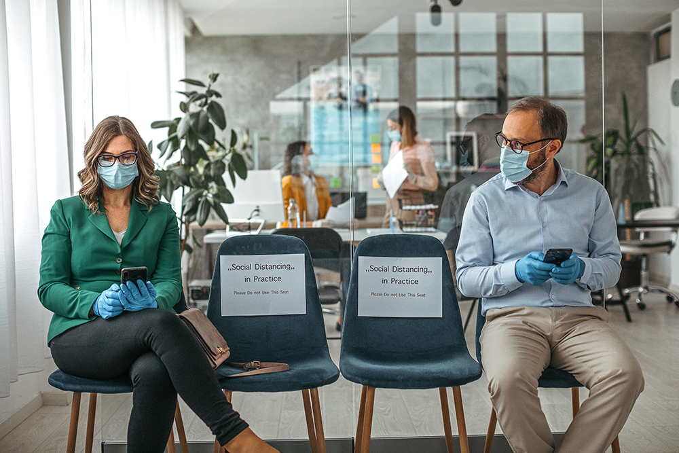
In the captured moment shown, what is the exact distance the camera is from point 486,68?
121 inches

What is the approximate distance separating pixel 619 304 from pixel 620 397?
1.35m

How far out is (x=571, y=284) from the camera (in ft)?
6.86

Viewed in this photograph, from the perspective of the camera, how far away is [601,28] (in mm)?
2830

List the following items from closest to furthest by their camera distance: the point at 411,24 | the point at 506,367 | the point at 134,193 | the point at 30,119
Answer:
the point at 506,367 → the point at 134,193 → the point at 30,119 → the point at 411,24

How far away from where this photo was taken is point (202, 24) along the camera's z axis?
307 centimetres

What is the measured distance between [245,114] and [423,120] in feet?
3.21

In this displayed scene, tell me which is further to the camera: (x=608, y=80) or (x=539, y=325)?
(x=608, y=80)

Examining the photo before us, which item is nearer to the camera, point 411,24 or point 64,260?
point 64,260

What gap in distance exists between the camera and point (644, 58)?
287 cm

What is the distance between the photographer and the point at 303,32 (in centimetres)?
319

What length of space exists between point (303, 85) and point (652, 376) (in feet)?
7.80

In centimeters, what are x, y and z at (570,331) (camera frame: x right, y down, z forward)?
(82, 37, 203)

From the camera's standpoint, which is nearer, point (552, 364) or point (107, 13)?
point (552, 364)

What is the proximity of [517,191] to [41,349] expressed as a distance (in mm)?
2243

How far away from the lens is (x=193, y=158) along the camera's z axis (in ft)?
9.86

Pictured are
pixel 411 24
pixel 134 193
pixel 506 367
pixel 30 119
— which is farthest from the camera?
pixel 411 24

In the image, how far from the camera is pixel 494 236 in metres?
2.13

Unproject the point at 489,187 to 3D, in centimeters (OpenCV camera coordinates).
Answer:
(57, -15, 220)

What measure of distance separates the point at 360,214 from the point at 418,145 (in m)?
0.50

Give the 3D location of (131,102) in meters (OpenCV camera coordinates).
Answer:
(-1.06, -0.63, 2.91)

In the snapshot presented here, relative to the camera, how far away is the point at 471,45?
123 inches

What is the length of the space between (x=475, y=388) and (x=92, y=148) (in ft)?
6.79
